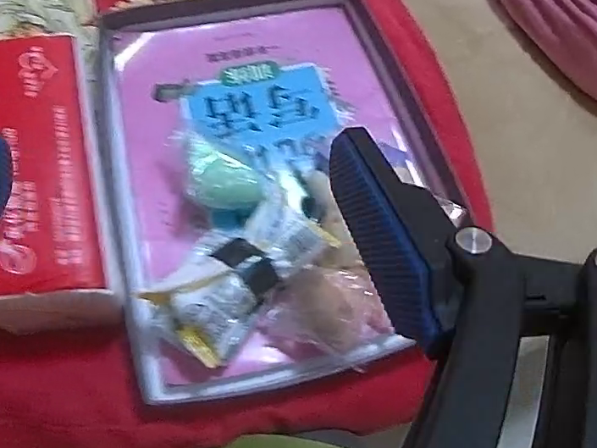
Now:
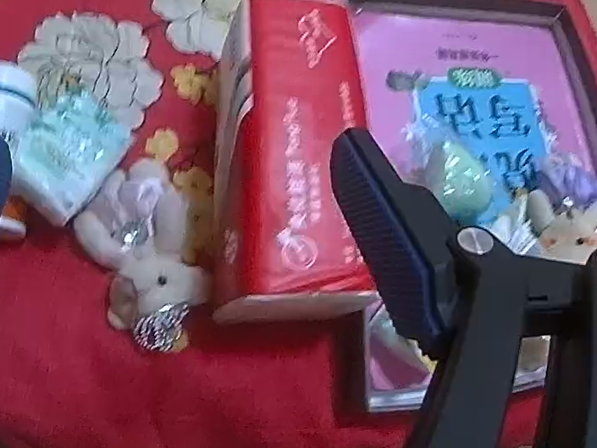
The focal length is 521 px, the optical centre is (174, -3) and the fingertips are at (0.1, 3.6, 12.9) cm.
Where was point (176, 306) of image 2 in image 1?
out of view
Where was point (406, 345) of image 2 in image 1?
[186, 339]
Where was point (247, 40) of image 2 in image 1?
out of view
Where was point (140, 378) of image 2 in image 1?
out of view
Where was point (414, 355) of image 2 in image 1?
[194, 347]
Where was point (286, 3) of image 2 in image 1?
[11, 45]
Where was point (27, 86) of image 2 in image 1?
out of view
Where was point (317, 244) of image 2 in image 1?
[34, 251]
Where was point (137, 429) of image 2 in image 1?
out of view
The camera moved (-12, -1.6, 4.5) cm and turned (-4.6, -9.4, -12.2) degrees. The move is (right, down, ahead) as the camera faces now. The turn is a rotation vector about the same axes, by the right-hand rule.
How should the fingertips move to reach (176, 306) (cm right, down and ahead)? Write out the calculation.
Same point in image 1: out of view, so can't triangulate
Depth by eye ≈ 23.6 cm
Right of the camera ≈ 0.1 cm
Down from the camera ≈ 16.0 cm
From the fingertips = (right, down, depth) - fingertips = (0.1, 16.0, 23.6) - (0.1, 3.6, 12.9) = (0.0, 12.4, 10.7) cm
Would closing now pinch that exact spot? no
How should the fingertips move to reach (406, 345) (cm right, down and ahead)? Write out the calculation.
Same point in image 1: (186, 339)
Lens distortion: too large to triangulate
Depth by eye ≈ 21.7 cm
Right of the camera ≈ 12.7 cm
Down from the camera ≈ 19.0 cm
From the fingertips = (right, down, depth) - fingertips = (12.7, 19.0, 21.7) - (0.1, 3.6, 12.9) = (12.6, 15.4, 8.8) cm
Would closing now pinch that exact spot? no
